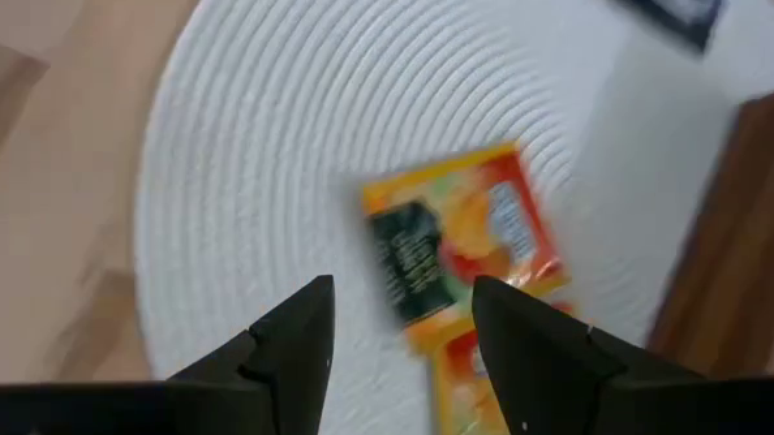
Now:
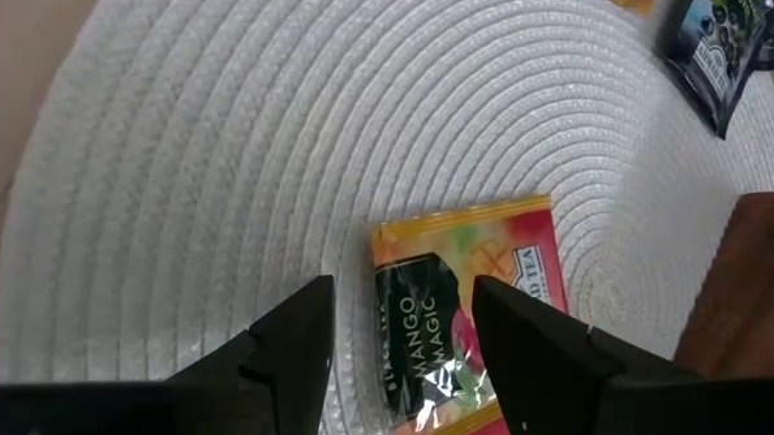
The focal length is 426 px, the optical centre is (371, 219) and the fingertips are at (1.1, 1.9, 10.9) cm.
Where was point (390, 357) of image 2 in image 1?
[390, 280]
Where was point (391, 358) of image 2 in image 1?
[391, 281]
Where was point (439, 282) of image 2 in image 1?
[423, 220]
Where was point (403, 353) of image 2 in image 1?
[399, 276]
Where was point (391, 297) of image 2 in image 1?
[385, 236]
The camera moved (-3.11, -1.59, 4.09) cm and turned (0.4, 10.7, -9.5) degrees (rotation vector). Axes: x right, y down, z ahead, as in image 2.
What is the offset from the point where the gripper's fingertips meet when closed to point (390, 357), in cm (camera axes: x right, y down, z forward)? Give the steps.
Same point in image 1: (390, 280)
Lens distortion: small
Without the rotation = (390, 280) rotated by (-0.4, -10.7, 9.5) degrees = (300, 279)
Shift in x = 300 - 390 = -90 px
Pixels from centre = 300 - 371 = -71 px
Depth = (focal length * move right - pixels from centre * move ahead) / shift = (426 * (-3.11) - (-71) * 4.09) / (-90) = (-1324.86 - (-290.39)) / (-90) = -1034.47 / (-90) = 11.5 cm
Right of the camera = (x - centre x) * depth / focal length = (390 - 371) * 11.5 / 426 = 0.5 cm
Down from the camera = (y - centre y) * depth / focal length = (357 - 219) * 11.5 / 426 = 3.7 cm
Offset = (right, down, depth) - fingertips = (0.5, 3.7, 11.5) - (1.1, 1.9, 10.9) = (-0.6, 1.8, 0.6) cm
Between the fingers? no
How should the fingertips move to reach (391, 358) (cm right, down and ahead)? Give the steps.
Same point in image 1: (391, 281)
Lens distortion: small
Without the rotation = (391, 281) rotated by (-0.4, -10.7, 9.5) degrees = (300, 281)
Shift in x = 300 - 391 = -91 px
Pixels from centre = 300 - 371 = -71 px
Depth = (focal length * move right - pixels from centre * move ahead) / shift = (426 * (-3.11) - (-71) * 4.09) / (-91) = (-1324.86 - (-290.39)) / (-91) = -1034.47 / (-91) = 11.4 cm
Right of the camera = (x - centre x) * depth / focal length = (391 - 371) * 11.4 / 426 = 0.5 cm
Down from the camera = (y - centre y) * depth / focal length = (358 - 219) * 11.4 / 426 = 3.7 cm
Offset = (right, down, depth) - fingertips = (0.5, 3.7, 11.4) - (1.1, 1.9, 10.9) = (-0.6, 1.8, 0.5) cm
Between the fingers? no
